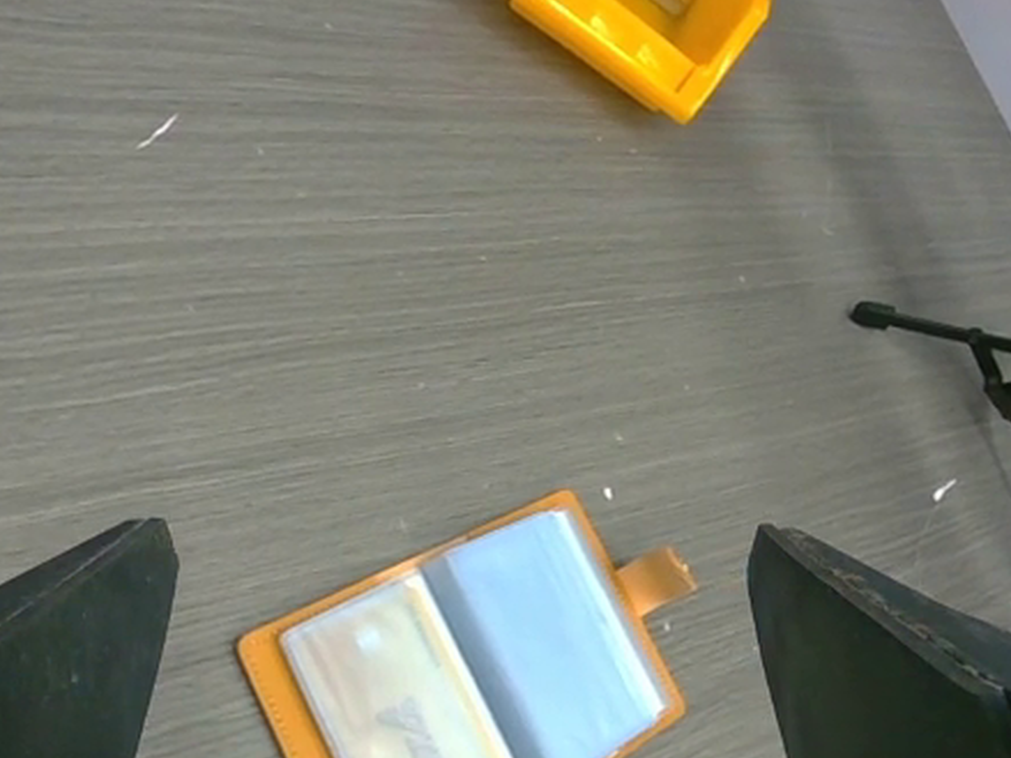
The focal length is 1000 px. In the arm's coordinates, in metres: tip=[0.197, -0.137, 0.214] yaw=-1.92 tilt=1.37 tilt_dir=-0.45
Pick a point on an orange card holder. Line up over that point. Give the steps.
Orange card holder: at (650, 581)
Where the gripper would land: (157, 747)
Gap right in the picture: about 0.186 m
Gap up in the picture: about 0.077 m
Picture right, in the arm's axes = (cos(yaw), sin(yaw)) = (cos(-1.92), sin(-1.92)) = (-0.342, -0.940)
Picture up, in the arm's axes = (-sin(yaw), cos(yaw)) = (0.940, -0.342)
Move = gap right * picture right + gap up * picture up = 0.186 * (-0.342, -0.940) + 0.077 * (0.940, -0.342) = (0.009, -0.201) m
New position = tip + move = (0.197, -0.137) + (0.009, -0.201) = (0.206, -0.338) m
Distance to move = sqrt(0.009^2 + (-0.201)^2) = 0.201 m
Lined up already (within 0.02 m)? 0.201 >= 0.02, so no
